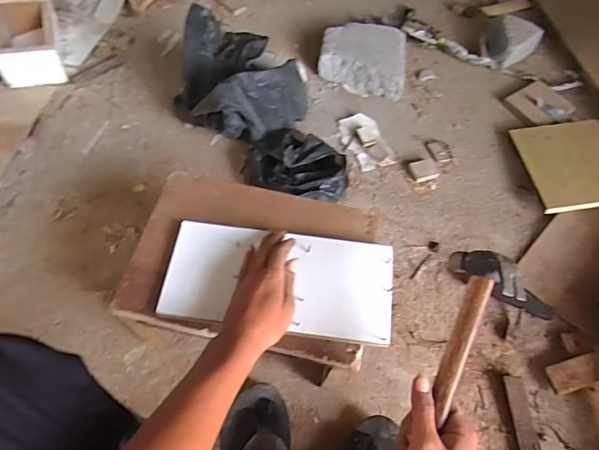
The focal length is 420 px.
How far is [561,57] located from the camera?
1.110 meters

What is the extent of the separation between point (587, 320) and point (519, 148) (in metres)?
0.399

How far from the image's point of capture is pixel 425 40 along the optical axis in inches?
42.97

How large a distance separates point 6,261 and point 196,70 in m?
0.504

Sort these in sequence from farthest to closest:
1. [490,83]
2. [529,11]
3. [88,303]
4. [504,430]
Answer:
[529,11] > [490,83] > [88,303] > [504,430]

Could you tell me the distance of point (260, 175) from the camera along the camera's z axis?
84.0 cm

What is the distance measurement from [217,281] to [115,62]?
0.761m

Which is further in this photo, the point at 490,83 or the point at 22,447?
the point at 490,83

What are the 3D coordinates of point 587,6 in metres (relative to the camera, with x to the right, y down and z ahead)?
(0.784, -0.594, 1.157)

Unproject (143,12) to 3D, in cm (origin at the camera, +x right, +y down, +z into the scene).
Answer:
(-41.0, -55.7, 111.6)

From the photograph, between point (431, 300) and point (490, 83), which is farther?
point (490, 83)

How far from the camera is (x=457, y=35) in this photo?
109.2 cm

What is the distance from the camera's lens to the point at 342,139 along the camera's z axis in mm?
959

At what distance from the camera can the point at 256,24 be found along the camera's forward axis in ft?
3.682

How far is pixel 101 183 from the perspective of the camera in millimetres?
864

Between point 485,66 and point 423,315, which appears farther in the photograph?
point 485,66

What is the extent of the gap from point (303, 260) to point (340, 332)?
102 mm

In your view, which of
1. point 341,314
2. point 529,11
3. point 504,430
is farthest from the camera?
point 529,11

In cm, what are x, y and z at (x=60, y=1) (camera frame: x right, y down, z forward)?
(-62.3, -58.1, 110.8)

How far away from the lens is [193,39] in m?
0.796

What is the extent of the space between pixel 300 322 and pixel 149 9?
3.280 ft

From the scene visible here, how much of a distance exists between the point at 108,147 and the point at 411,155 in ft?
2.161

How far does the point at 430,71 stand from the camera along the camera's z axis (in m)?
1.077
